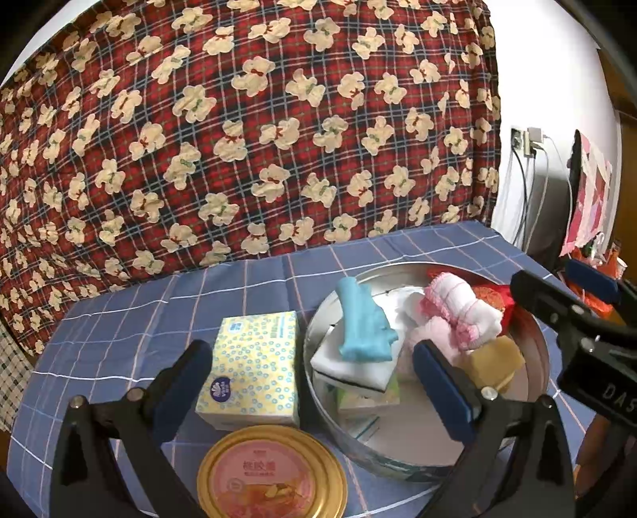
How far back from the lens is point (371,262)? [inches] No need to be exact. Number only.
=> 18
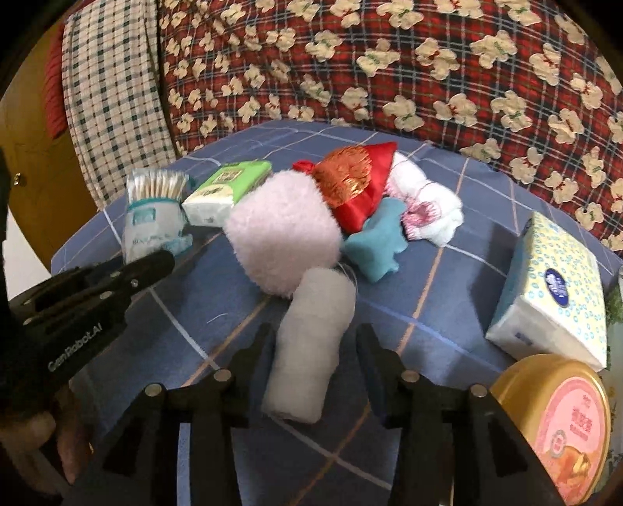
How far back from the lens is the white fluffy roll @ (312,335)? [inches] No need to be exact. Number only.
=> 4
